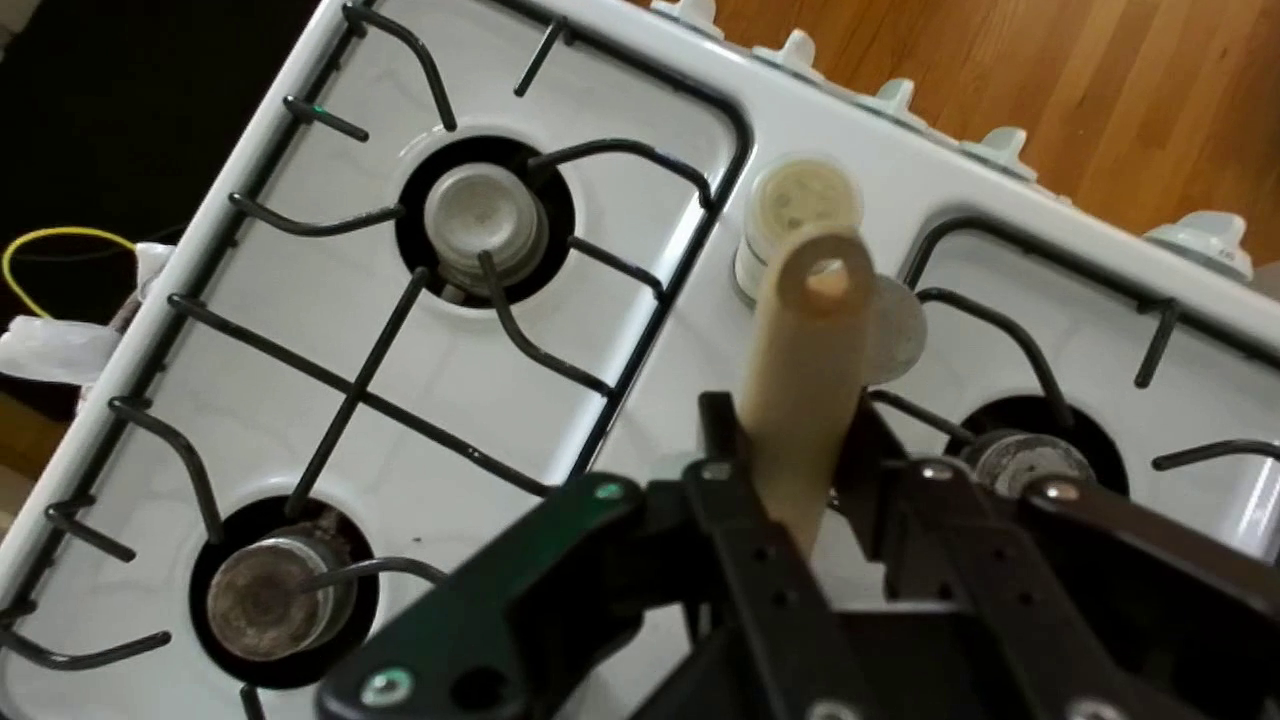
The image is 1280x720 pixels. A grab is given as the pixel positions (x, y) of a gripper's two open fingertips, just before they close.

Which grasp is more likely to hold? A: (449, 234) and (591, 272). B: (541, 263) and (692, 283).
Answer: B

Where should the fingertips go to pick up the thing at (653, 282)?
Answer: [[605, 298], [628, 251]]

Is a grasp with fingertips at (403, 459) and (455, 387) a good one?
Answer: Yes

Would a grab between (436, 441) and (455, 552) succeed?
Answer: No

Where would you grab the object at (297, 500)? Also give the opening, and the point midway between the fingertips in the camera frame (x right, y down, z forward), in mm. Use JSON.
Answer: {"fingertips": [[405, 436], [436, 268]], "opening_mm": 90, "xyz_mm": [-117, -6, 384]}

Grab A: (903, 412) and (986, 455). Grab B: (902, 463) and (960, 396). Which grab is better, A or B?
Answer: B

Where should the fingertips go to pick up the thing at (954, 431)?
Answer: [[902, 443], [928, 396]]

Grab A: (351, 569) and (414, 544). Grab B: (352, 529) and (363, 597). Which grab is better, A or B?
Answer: B

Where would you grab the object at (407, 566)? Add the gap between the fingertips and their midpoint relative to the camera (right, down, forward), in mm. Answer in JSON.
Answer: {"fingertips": [[375, 527], [385, 588]], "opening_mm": 31, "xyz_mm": [-134, 99, 371]}

